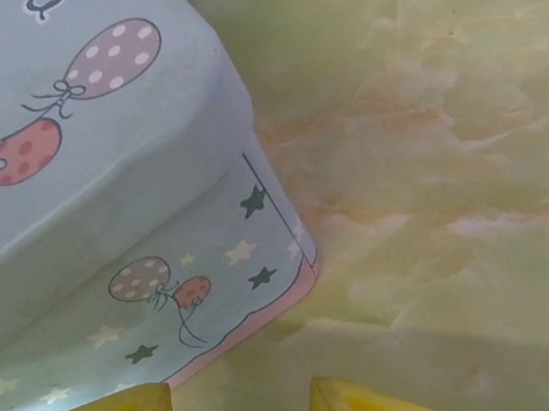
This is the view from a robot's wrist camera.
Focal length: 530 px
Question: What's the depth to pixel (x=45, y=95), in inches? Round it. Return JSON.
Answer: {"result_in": 3}

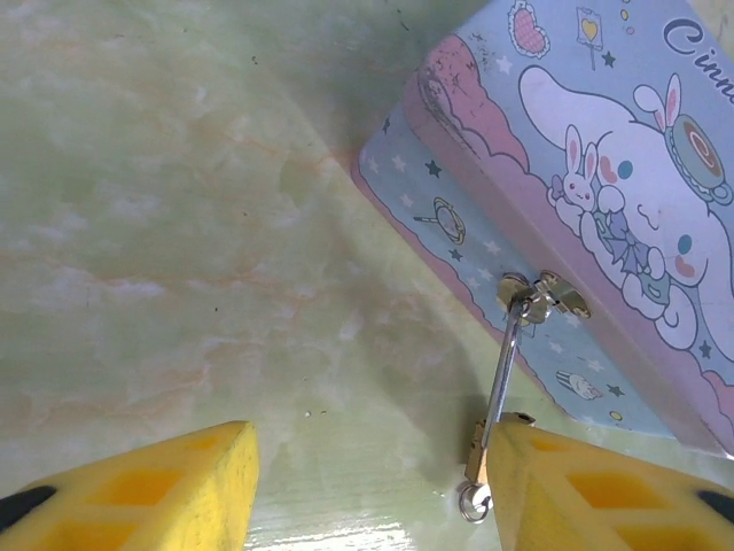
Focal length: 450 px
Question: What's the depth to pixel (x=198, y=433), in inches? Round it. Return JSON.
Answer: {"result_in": 3}

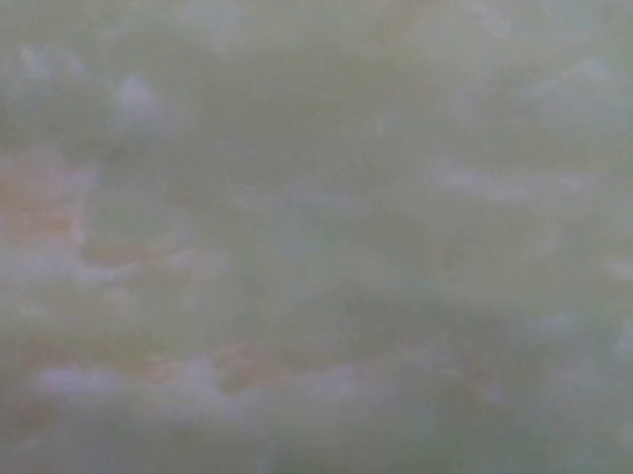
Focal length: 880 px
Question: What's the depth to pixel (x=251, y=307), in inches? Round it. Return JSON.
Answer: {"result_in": 7}

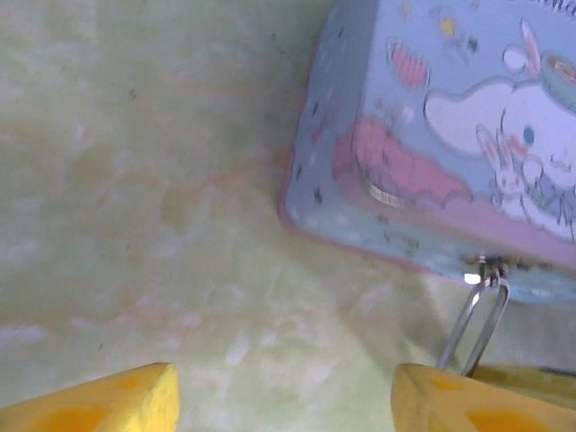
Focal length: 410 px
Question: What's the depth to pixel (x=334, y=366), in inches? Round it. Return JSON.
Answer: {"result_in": 7}

